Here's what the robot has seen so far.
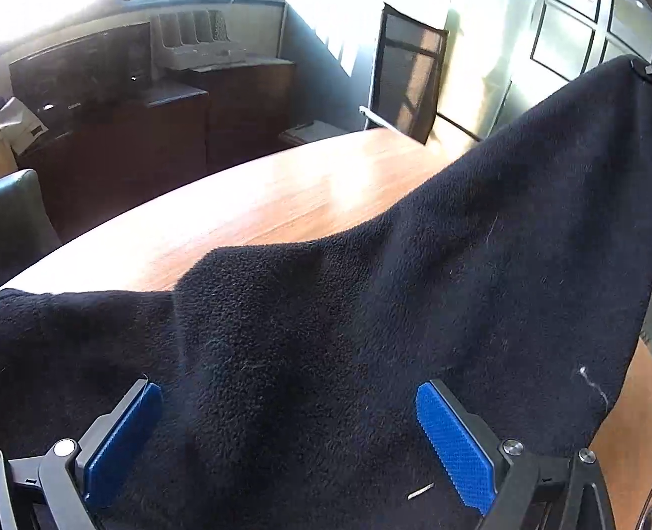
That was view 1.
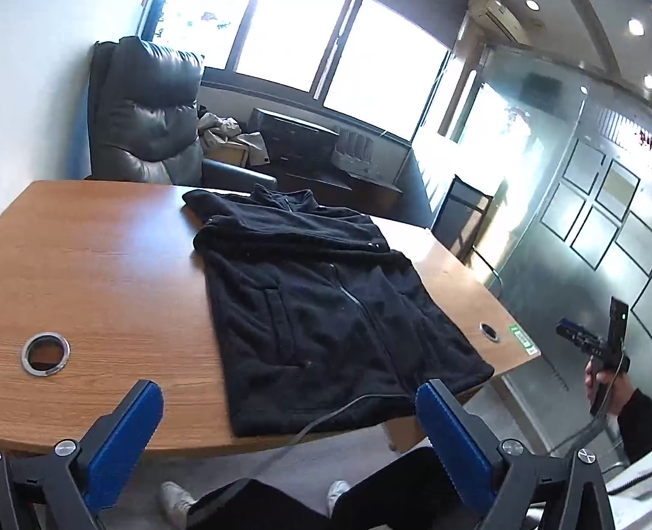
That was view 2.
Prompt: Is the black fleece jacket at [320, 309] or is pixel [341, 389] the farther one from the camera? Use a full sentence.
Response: When the black fleece jacket at [320, 309] and pixel [341, 389] are compared by camera distance, the farther is the black fleece jacket at [320, 309].

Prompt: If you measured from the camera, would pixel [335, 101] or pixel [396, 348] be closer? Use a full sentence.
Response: The nearer to the camera, of pixel [335, 101] and pixel [396, 348], is pixel [396, 348].

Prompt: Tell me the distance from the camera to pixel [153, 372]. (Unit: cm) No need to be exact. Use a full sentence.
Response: Pixel [153, 372] has a depth from the camera of 30 centimetres.

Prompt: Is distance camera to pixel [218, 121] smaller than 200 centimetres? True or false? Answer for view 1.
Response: true

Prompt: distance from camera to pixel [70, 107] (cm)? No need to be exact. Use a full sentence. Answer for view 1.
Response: The photo places pixel [70, 107] at a depth of 67 centimetres.

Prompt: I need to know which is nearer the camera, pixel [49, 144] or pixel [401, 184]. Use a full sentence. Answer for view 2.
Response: Between pixel [49, 144] and pixel [401, 184], the one that comes first in depth is pixel [49, 144].

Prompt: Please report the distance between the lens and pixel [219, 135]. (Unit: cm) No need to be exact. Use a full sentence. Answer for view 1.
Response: From the look of it, pixel [219, 135] is 121 centimetres from the camera.

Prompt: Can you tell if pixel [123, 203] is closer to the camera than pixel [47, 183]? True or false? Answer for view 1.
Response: false

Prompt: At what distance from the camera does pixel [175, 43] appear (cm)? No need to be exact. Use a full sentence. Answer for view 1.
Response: Pixel [175, 43] sits 103 centimetres from the camera.

